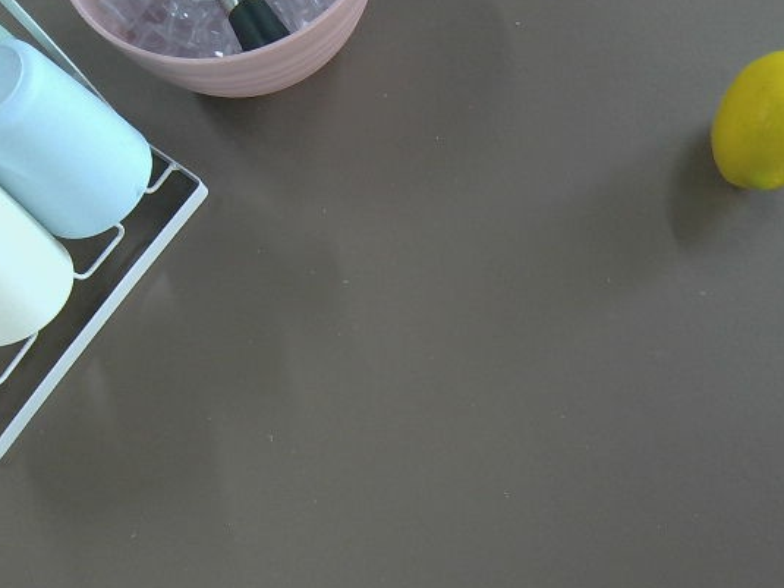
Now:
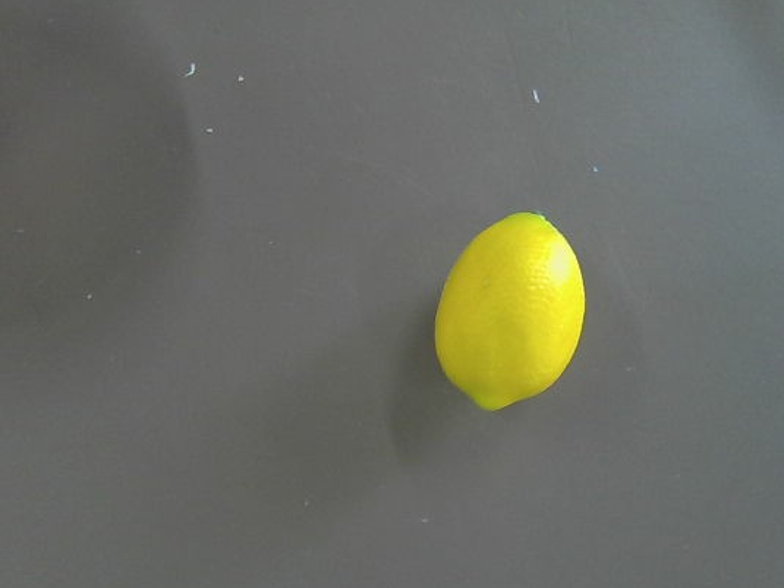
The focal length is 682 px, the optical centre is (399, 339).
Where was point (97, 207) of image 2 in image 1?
[440, 78]
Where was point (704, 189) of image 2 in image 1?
out of view
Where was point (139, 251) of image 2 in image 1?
[472, 106]
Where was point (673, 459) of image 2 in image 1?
out of view
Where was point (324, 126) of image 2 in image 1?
[603, 17]
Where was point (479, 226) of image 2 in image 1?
[728, 81]
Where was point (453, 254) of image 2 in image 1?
[709, 101]
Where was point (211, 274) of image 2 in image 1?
[526, 121]
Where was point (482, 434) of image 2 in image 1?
[744, 230]
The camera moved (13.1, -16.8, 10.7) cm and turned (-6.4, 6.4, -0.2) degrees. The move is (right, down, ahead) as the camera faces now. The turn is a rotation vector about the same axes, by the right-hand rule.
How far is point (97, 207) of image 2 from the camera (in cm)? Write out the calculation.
Same point in image 1: (440, 78)
Lens distortion: small
With the camera's turn undone = (440, 78) rotated by (6.4, -6.4, 0.2) degrees = (365, -13)
Parallax in x = 365 − 97 = 268 px
Pixels from centre = 365 − 399 = -34 px
Depth = (focal length × move right − pixels from centre × move ahead) / parallax = (682 × 13.1 − (-34) × 10.7) / 268 = (8934.2 − (-363.8)) / 268 = 9298 / 268 = 34.7 cm
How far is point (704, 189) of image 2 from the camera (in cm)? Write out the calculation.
Same point in image 1: out of view, so can't triangulate
Estimated depth ≈ 36.5 cm
